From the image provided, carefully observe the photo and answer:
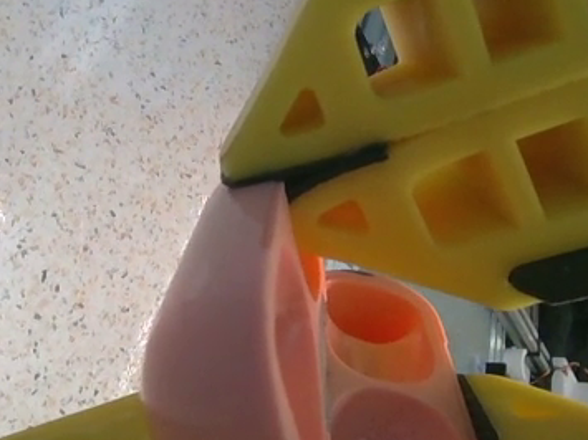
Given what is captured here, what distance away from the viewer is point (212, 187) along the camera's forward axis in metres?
0.394

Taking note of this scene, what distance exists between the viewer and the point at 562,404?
2.93 inches

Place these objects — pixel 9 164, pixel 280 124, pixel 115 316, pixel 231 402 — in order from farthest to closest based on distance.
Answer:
pixel 115 316 > pixel 9 164 > pixel 280 124 > pixel 231 402

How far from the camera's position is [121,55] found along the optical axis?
337 millimetres

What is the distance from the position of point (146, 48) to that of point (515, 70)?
1.036 feet

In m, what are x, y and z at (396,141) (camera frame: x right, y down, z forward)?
(0.012, -0.009, 0.073)

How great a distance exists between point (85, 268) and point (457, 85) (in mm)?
275

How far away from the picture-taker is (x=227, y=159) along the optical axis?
0.261 ft

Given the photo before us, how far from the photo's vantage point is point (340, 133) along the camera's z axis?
74mm

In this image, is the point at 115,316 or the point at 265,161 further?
the point at 115,316

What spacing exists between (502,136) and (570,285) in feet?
0.066

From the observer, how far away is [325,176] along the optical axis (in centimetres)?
7.6

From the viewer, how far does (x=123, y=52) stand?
1.110 ft

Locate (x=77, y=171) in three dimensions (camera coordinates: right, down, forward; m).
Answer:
(-0.103, -0.024, 0.312)

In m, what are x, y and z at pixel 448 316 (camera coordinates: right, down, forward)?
(0.173, 0.108, 0.722)

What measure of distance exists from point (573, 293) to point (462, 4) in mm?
36

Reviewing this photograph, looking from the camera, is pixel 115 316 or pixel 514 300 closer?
pixel 514 300

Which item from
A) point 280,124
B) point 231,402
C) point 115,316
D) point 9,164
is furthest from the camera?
point 115,316

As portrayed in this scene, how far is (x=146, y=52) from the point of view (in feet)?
1.155

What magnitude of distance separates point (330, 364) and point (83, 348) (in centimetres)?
25.7

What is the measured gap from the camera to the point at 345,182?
0.248 feet

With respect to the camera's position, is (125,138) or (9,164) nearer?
(9,164)
